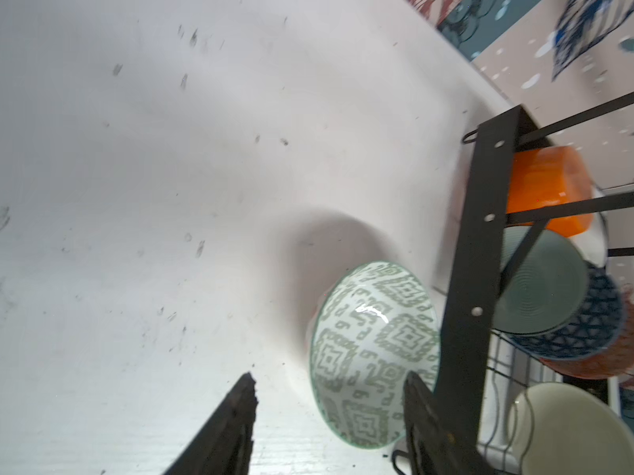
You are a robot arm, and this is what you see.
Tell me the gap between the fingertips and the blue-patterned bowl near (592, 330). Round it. ~32 centimeters
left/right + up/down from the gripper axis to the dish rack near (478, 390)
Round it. 12 centimeters to the right; 12 centimeters down
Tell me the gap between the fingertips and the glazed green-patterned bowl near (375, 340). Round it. ~16 centimeters
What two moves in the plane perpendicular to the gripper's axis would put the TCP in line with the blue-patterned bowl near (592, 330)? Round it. 27 centimeters to the right; 12 centimeters down
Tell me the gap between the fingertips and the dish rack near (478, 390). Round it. ~19 centimeters
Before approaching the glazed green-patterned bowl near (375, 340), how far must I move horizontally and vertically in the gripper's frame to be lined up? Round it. 5 centimeters to the right; 10 centimeters down
